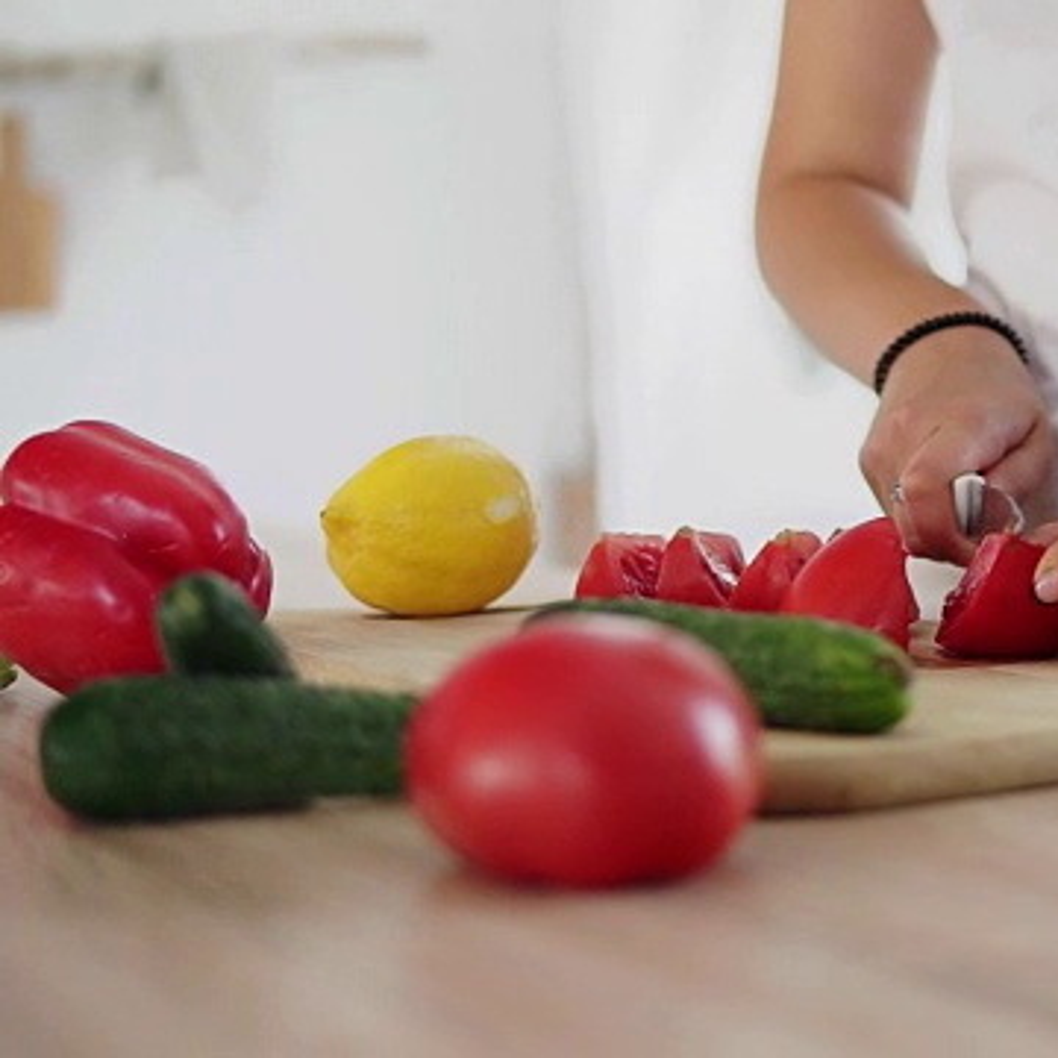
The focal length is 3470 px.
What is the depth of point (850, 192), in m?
1.516
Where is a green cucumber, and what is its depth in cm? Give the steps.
Location: (786, 662)
Endpoints: (539, 609), (909, 700)
Span in the image = √((909 - 539)² + (700 - 609)²) = 381 px
True span ≈ 10.9 cm
Distance = focal length × true span / span in the image = 3470 × 10.9 / 381 = 99.3 cm
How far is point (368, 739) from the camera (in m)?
0.949
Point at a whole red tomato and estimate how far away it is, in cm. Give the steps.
Location: (586, 753)
Endpoints: (407, 759), (759, 750)
Span in the image = √((759 - 407)² + (759 - 750)²) = 352 px
True span ≈ 8.8 cm
Distance = focal length × true span / span in the image = 3470 × 8.8 / 352 = 86.8 cm
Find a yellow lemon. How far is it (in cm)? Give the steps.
Location: (430, 527)
Endpoints: (327, 551), (533, 504)
Span in the image = √((533 - 327)² + (551 - 504)²) = 211 px
True span ≈ 8.0 cm
Distance = focal length × true span / span in the image = 3470 × 8.0 / 211 = 131.6 cm
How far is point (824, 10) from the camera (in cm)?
153.1
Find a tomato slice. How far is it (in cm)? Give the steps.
Location: (859, 580)
Endpoints: (797, 574), (912, 586)
Span in the image = √((912 - 797)² + (586 - 574)²) = 116 px
True span ≈ 4.0 cm
Distance = focal length × true span / span in the image = 3470 × 4.0 / 116 = 119.7 cm
